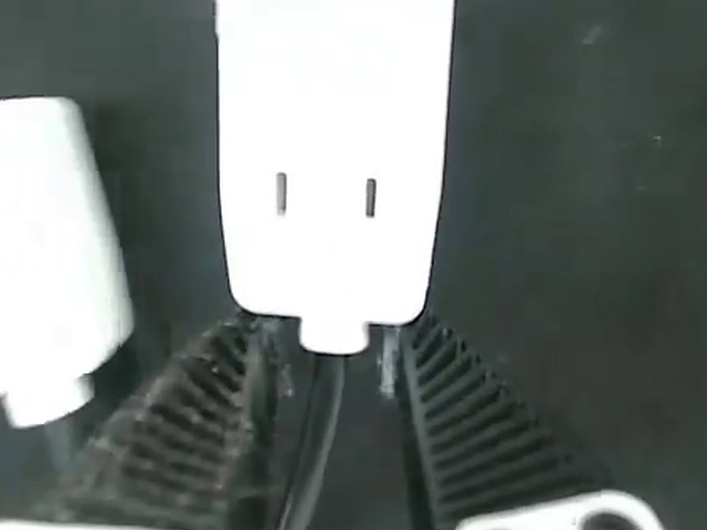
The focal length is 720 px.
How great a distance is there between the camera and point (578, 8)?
0.159 m

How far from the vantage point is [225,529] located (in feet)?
0.277

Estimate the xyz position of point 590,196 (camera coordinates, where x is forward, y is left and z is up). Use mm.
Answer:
(168, -56, 16)

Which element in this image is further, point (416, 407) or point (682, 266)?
point (682, 266)

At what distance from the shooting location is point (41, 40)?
145 millimetres

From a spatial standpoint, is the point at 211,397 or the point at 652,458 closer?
the point at 211,397

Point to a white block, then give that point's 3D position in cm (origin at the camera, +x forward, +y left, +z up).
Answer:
(5, 246), at (13.3, 6.2, 0.4)

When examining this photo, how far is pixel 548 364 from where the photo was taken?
17.4cm

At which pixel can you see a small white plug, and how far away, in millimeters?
(331, 320), 120 millimeters

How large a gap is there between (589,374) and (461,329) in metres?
0.035

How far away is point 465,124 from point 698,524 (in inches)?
4.78

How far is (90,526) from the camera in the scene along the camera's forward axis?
0.267 feet

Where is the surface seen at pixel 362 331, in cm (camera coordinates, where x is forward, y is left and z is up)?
(12.1, -0.2, -1.1)

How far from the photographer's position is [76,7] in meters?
0.144

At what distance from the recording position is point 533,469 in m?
0.089

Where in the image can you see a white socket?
(331, 143)

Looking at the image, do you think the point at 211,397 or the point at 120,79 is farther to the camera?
the point at 120,79

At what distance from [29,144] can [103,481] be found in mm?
70

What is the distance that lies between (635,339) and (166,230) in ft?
0.374

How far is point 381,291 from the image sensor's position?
4.64 inches
